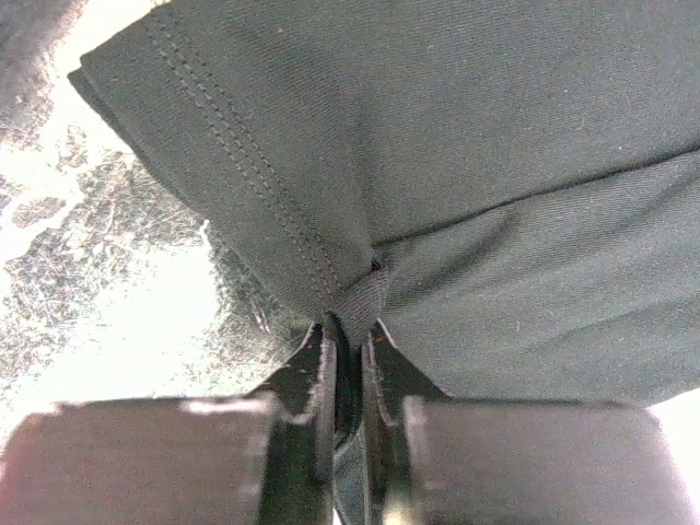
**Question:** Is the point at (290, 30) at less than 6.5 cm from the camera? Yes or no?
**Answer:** no

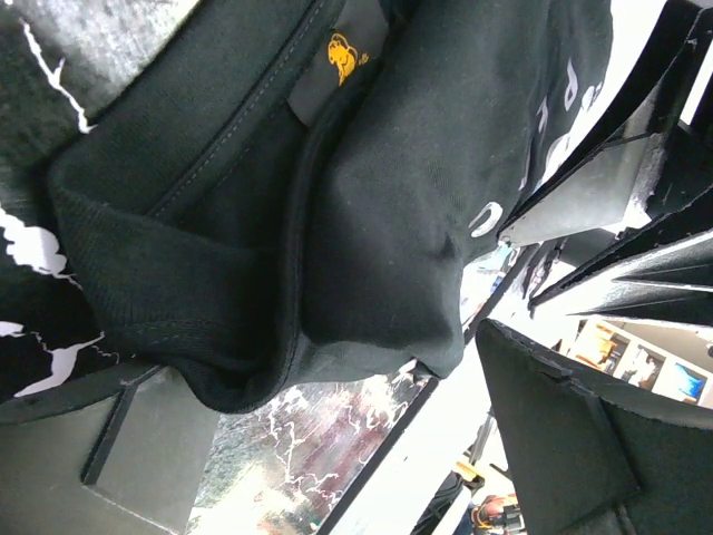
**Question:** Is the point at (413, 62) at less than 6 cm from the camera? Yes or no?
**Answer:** no

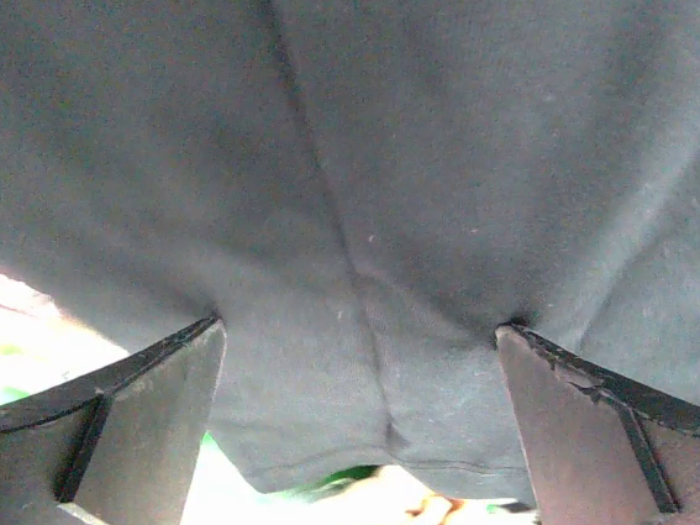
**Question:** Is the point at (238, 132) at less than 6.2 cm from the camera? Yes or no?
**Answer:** no

